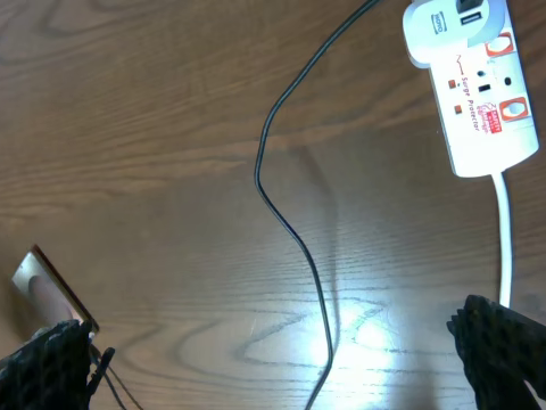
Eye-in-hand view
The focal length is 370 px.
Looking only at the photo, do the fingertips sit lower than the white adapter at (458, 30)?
yes
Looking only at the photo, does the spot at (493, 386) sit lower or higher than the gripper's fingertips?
lower
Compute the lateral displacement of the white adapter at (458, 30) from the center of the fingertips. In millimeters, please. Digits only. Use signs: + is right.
+149
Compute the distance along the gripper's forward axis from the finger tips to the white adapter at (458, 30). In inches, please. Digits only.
9.3
